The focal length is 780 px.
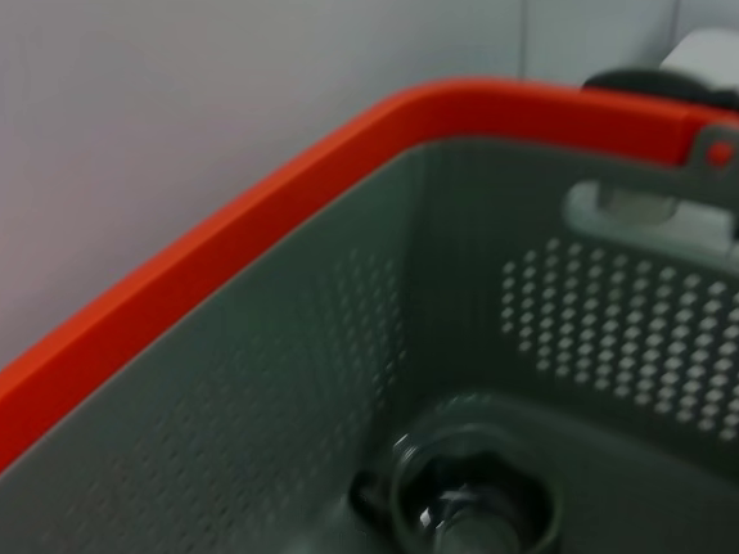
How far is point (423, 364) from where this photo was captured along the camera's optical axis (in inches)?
16.22

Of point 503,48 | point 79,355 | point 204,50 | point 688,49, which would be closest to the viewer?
point 79,355

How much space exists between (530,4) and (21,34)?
33.8cm

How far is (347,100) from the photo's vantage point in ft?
1.148

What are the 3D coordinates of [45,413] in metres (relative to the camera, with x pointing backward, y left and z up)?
(-0.230, 0.095, -0.040)

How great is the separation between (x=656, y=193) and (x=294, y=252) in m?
0.148

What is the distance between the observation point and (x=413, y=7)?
0.372 metres

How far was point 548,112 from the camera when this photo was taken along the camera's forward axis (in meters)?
0.328

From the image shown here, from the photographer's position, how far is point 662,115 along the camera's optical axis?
1.009 ft

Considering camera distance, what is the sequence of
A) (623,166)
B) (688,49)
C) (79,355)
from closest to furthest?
(79,355) < (623,166) < (688,49)

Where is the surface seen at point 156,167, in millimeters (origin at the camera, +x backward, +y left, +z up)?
(-272, 74, 38)

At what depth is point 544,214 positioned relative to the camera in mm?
355

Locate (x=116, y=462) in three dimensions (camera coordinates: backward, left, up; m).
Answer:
(-0.260, 0.084, -0.061)

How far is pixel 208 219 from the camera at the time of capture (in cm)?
28.3

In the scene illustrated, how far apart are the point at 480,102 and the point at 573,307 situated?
0.359 ft

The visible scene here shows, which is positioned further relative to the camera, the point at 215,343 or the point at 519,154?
the point at 519,154

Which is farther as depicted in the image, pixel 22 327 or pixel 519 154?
pixel 519 154

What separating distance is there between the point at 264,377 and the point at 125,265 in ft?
0.240

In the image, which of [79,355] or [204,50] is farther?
[204,50]

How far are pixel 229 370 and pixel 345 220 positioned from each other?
0.081 metres

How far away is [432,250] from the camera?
1.233ft

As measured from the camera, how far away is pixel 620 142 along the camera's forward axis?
0.318m

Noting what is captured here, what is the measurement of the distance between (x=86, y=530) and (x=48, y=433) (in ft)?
0.147
